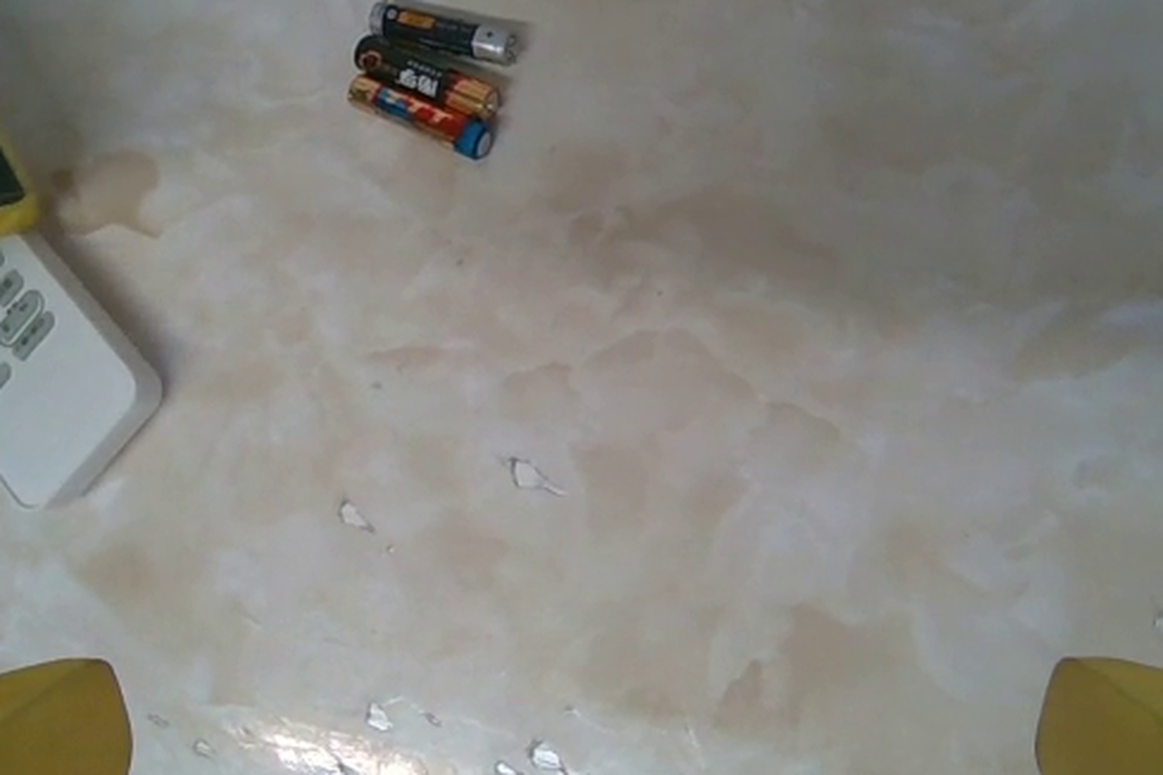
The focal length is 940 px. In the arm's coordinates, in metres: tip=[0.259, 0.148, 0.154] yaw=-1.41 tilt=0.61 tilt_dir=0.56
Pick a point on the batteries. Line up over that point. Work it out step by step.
Batteries: at (431, 77)
Going straight down, the gripper lands at: (732, 552)
Error right in the image: about -0.077 m
Error up in the image: about 0.126 m
Image right, in the arm's axes = (cos(yaw), sin(yaw)) = (cos(-1.41), sin(-1.41)) = (0.160, -0.987)
Image up, in the arm's axes = (-sin(yaw), cos(yaw)) = (0.987, 0.160)
Move = error right * image right + error up * image up = -0.077 * (0.160, -0.987) + 0.126 * (0.987, 0.160) = (0.112, 0.096) m
Target = tip + move = (0.259, 0.148) + (0.112, 0.096) = (0.371, 0.244) m
Distance to move = sqrt(0.112^2 + 0.096^2) = 0.148 m
Lined up before the move (within 0.02 m)? 0.148 >= 0.02, so no
